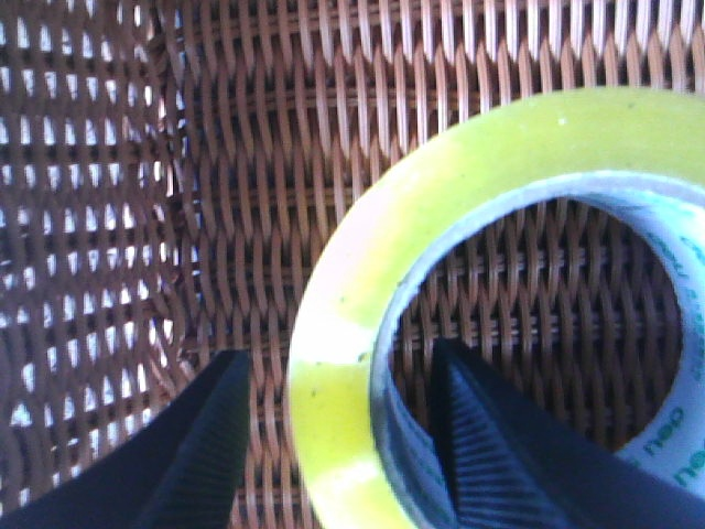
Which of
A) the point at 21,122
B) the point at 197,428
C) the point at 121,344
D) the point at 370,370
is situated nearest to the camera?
the point at 197,428

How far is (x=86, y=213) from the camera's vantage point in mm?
144

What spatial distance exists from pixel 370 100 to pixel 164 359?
9.9 cm

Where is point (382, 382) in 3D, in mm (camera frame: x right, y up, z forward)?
(6, -28, 106)

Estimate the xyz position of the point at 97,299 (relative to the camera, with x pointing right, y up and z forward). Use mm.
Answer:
(-68, -16, 145)

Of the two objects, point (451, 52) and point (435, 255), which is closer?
point (435, 255)

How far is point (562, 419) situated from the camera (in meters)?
0.158

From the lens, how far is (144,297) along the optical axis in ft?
0.519

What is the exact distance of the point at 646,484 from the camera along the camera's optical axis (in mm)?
66

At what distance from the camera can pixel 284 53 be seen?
15.9 centimetres

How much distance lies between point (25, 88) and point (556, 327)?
15.4 cm

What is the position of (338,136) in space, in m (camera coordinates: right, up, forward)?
(-0.004, 0.031, 0.160)

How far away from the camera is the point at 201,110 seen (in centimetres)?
16.3

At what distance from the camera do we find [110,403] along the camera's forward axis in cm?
14.7

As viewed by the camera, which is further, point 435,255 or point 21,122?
point 21,122

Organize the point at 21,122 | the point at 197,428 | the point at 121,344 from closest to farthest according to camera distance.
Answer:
the point at 197,428, the point at 21,122, the point at 121,344

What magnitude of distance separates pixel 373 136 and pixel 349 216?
0.200ft

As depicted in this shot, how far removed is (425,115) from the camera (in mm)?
155

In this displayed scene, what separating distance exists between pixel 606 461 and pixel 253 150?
0.409 ft

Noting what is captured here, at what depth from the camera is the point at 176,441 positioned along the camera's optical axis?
78 mm

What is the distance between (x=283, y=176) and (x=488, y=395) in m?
0.095

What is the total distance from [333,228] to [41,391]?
3.35 inches

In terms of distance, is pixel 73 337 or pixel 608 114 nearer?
pixel 608 114
